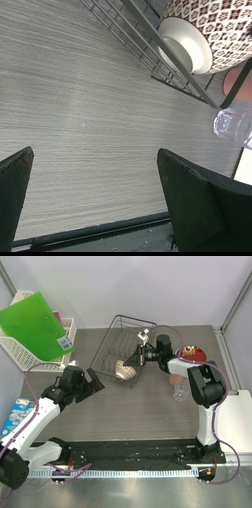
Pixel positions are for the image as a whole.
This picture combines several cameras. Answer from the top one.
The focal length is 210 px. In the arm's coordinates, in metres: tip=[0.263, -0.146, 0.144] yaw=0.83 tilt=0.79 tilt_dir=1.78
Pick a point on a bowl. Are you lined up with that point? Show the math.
Bowl: pixel (196, 32)
Where the gripper would land if lowered vertically: (45, 118)
Error right in the picture ≈ 0.110 m
Error up in the picture ≈ 0.092 m
Picture right, in the arm's axes = (cos(yaw), sin(yaw)) = (cos(0.83), sin(0.83)) = (0.675, 0.738)
Picture up, in the arm's axes = (-sin(yaw), cos(yaw)) = (-0.738, 0.675)
Move = error right × picture right + error up × picture up = 0.110 × (0.675, 0.738) + 0.092 × (-0.738, 0.675) = (0.006, 0.143) m
Goal = tip + move = (0.263, -0.146) + (0.006, 0.143) = (0.269, -0.003) m
Distance to move = √(0.006² + 0.143²) = 0.143 m
Lined up (within 0.02 m)? 0.143 ≥ 0.02, so no
